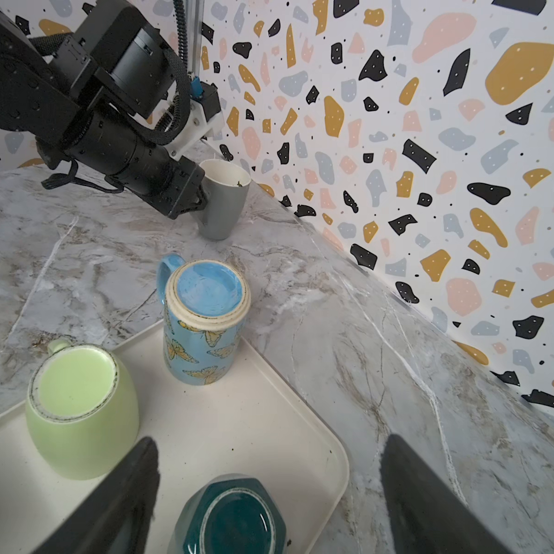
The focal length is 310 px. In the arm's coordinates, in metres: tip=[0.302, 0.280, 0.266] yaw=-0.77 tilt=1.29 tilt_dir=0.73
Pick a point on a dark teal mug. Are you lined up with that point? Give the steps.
Dark teal mug: pixel (233, 518)
Where the gripper would land if it went straight down: (213, 540)
Error right in the picture ≈ 0.011 m
Error up in the picture ≈ 0.011 m
Picture right, in the arm's axes = (cos(yaw), sin(yaw)) = (cos(-0.77), sin(-0.77)) = (0.718, -0.696)
Picture up, in the arm's axes = (-sin(yaw), cos(yaw)) = (0.696, 0.718)
Move = error right * picture right + error up * picture up = 0.011 * (0.718, -0.696) + 0.011 * (0.696, 0.718) = (0.016, 0.000) m
New position = tip + move = (0.302, 0.280) + (0.016, 0.000) = (0.318, 0.280) m
Length of the move = sqrt(0.016^2 + 0.000^2) = 0.016 m
Lined up (within 0.02 m)? 0.016 < 0.02, so yes
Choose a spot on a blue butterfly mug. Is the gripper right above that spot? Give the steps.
Blue butterfly mug: pixel (204, 330)
Where the gripper would land if it went straight down: (213, 540)
Error right in the picture ≈ -0.026 m
Error up in the picture ≈ 0.140 m
Picture right, in the arm's axes = (cos(yaw), sin(yaw)) = (cos(-0.77), sin(-0.77)) = (0.718, -0.696)
Picture up, in the arm's axes = (-sin(yaw), cos(yaw)) = (0.696, 0.718)
Move = error right * picture right + error up * picture up = -0.026 * (0.718, -0.696) + 0.140 * (0.696, 0.718) = (0.079, 0.119) m
New position = tip + move = (0.302, 0.280) + (0.079, 0.119) = (0.381, 0.399) m
Length of the move = sqrt(0.079^2 + 0.119^2) = 0.143 m
Lined up (within 0.02 m)? 0.143 >= 0.02, so no
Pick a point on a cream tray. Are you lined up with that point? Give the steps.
Cream tray: pixel (267, 383)
Where the gripper would land if it went straight down: (213, 540)
Error right in the picture ≈ 0.057 m
Error up in the picture ≈ 0.158 m
Picture right, in the arm's axes = (cos(yaw), sin(yaw)) = (cos(-0.77), sin(-0.77)) = (0.718, -0.696)
Picture up, in the arm's axes = (-sin(yaw), cos(yaw)) = (0.696, 0.718)
Move = error right * picture right + error up * picture up = 0.057 * (0.718, -0.696) + 0.158 * (0.696, 0.718) = (0.151, 0.074) m
New position = tip + move = (0.302, 0.280) + (0.151, 0.074) = (0.453, 0.354) m
Length of the move = sqrt(0.151^2 + 0.074^2) = 0.168 m
Lined up (within 0.02 m)? 0.168 >= 0.02, so no
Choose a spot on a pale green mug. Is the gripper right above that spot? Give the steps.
Pale green mug: pixel (82, 412)
Where the gripper would land if it went straight down: (213, 540)
Error right in the picture ≈ -0.099 m
Error up in the picture ≈ 0.065 m
Picture right, in the arm's axes = (cos(yaw), sin(yaw)) = (cos(-0.77), sin(-0.77)) = (0.718, -0.696)
Picture up, in the arm's axes = (-sin(yaw), cos(yaw)) = (0.696, 0.718)
Move = error right * picture right + error up * picture up = -0.099 * (0.718, -0.696) + 0.065 * (0.696, 0.718) = (-0.026, 0.116) m
New position = tip + move = (0.302, 0.280) + (-0.026, 0.116) = (0.276, 0.396) m
Length of the move = sqrt((-0.026)^2 + 0.116^2) = 0.119 m
Lined up (within 0.02 m)? 0.119 >= 0.02, so no
